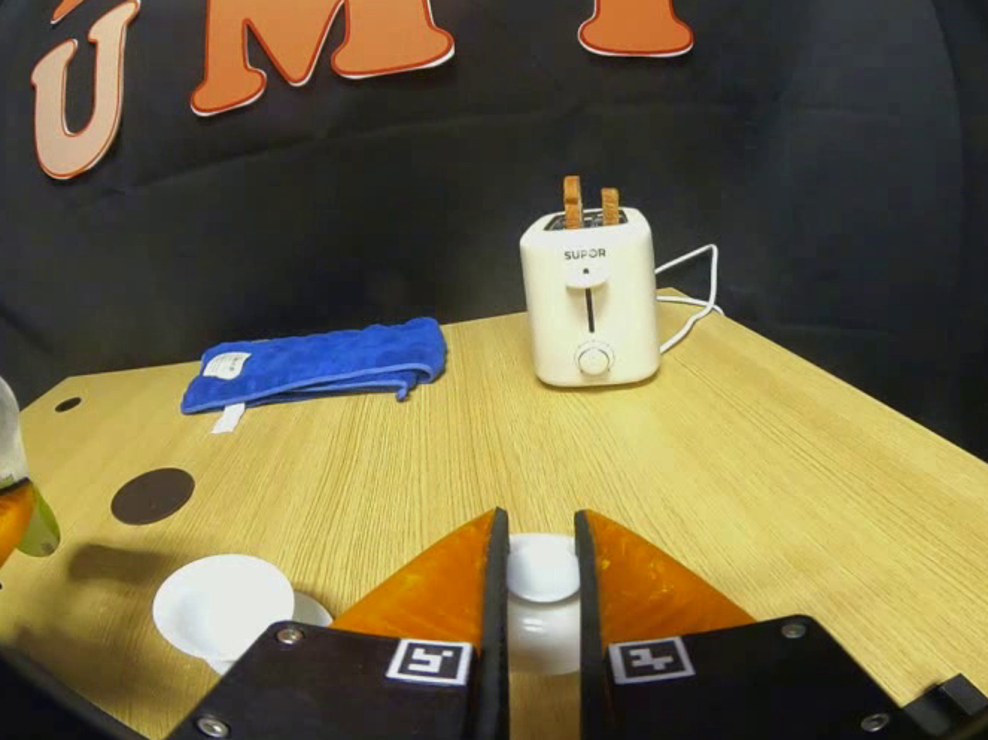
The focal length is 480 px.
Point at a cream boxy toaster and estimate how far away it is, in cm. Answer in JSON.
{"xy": [593, 258], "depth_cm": 42.5}
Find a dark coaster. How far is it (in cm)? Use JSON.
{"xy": [155, 492], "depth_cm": 31.6}
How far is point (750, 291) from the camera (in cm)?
72.8
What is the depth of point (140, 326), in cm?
60.2
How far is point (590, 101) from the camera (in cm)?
60.3
